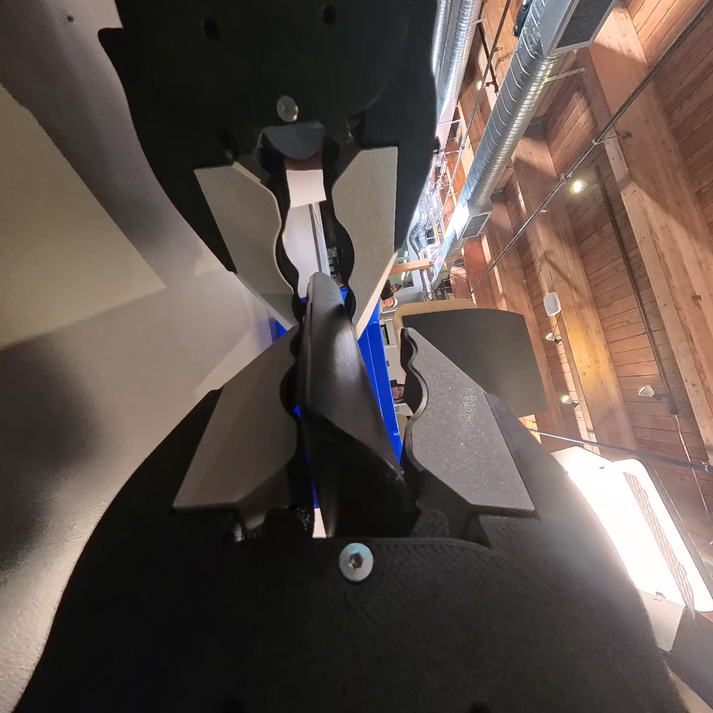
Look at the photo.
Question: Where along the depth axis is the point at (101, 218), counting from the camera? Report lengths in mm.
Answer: The point at (101, 218) is at a depth of 108 mm.

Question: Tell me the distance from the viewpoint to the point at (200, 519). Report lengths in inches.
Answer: The point at (200, 519) sits 2.4 in from the camera.

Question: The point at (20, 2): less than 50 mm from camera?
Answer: Nope.

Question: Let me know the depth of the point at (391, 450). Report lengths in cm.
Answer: From the viewpoint of this photo, the point at (391, 450) is 6.9 cm away.

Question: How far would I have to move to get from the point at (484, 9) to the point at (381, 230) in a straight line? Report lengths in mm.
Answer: The actual distance between the point at (484, 9) and the point at (381, 230) is close to 6254 mm.

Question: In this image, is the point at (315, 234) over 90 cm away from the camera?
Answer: Nope.

